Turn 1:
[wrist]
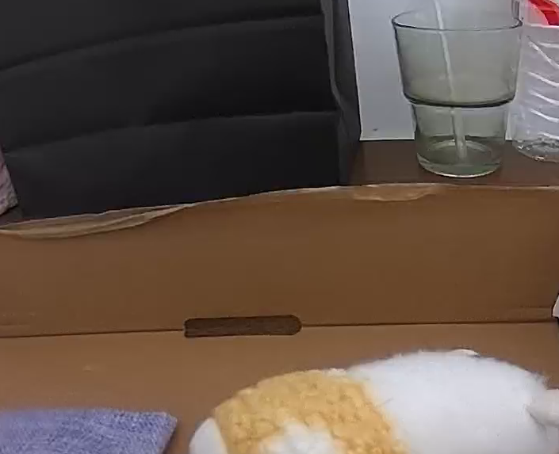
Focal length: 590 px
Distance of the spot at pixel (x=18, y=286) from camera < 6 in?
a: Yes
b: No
b: No
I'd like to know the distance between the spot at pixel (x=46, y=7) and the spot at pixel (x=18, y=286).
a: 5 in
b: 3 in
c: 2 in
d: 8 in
d: 8 in
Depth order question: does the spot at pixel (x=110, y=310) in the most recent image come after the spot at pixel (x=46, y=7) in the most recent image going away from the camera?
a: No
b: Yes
a: No
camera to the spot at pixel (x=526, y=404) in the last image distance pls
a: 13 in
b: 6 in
b: 6 in
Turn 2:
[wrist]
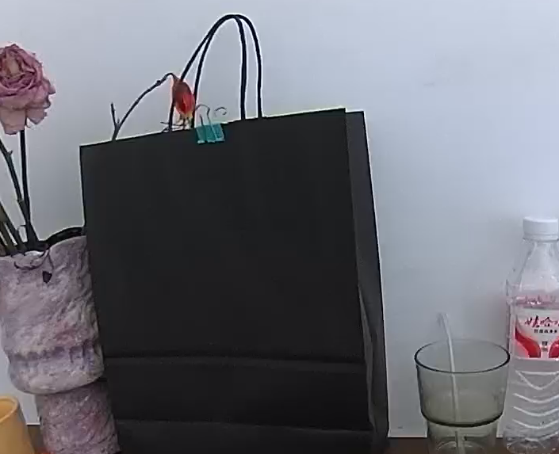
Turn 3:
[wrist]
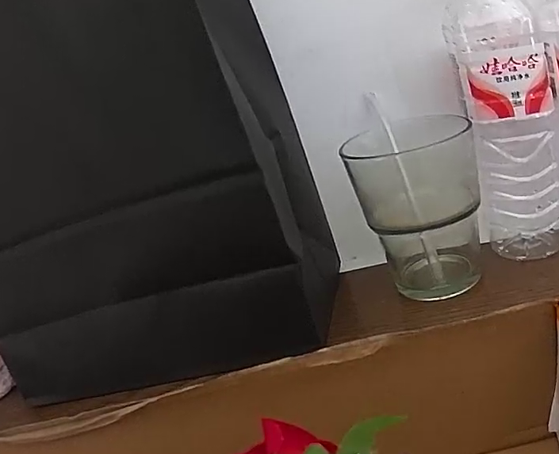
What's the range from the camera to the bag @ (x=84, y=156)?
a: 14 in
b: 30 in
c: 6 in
a: 14 in
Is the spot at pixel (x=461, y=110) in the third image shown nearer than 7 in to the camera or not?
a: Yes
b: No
b: No
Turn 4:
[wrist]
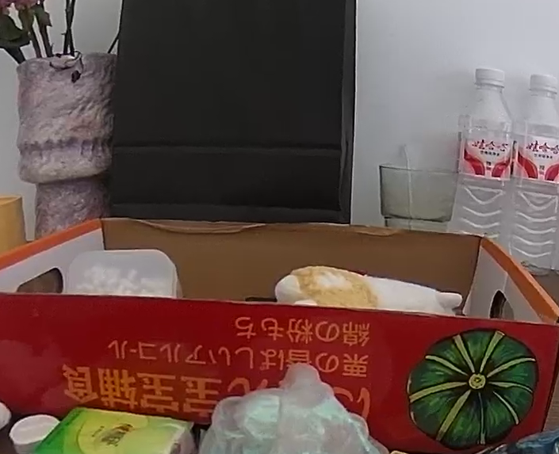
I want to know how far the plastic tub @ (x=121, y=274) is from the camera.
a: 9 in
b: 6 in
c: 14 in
c: 14 in
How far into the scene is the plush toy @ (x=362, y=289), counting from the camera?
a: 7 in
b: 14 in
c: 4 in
b: 14 in
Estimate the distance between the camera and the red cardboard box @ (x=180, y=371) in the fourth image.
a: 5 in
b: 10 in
b: 10 in
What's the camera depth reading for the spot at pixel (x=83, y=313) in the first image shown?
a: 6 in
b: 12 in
b: 12 in
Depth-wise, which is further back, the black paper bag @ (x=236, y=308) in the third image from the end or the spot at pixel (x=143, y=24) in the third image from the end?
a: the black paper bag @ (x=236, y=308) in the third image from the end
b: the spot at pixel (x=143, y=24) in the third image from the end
b: the spot at pixel (x=143, y=24) in the third image from the end
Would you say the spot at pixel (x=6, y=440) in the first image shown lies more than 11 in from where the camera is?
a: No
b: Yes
a: No
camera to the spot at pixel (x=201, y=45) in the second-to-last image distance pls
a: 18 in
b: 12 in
b: 12 in
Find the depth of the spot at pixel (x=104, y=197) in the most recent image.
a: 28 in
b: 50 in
a: 28 in
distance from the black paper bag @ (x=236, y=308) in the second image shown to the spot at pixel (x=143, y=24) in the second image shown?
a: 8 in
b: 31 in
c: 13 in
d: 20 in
c: 13 in
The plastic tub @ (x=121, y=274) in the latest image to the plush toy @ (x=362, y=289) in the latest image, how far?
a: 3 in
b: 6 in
b: 6 in
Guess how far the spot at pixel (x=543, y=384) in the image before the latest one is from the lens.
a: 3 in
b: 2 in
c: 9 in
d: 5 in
c: 9 in
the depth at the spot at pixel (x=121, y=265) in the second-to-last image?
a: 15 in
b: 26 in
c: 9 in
a: 15 in
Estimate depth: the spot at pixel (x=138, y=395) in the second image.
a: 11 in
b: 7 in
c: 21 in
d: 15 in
c: 21 in
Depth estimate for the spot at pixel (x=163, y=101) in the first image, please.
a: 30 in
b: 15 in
b: 15 in
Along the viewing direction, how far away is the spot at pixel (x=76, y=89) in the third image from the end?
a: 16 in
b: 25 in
b: 25 in
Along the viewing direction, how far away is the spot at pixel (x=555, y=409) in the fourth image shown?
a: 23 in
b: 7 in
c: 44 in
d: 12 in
d: 12 in
